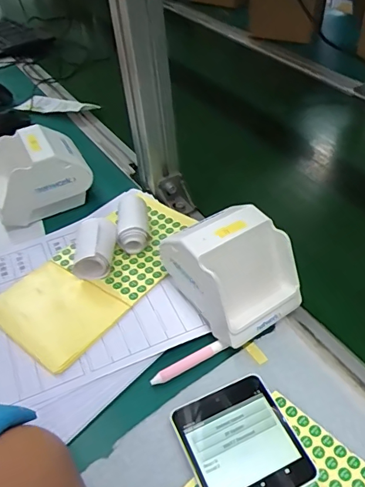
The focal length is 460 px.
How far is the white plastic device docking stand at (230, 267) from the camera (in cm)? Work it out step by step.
Edges: (202, 220), (272, 324)
True size ≈ 12.1 cm
Apparent size = √((272 - 202)² + (324 - 220)²) = 125 px
Distance = focal length · true size / apparent size = 460 · 12.1 / 125 = 44.5 cm
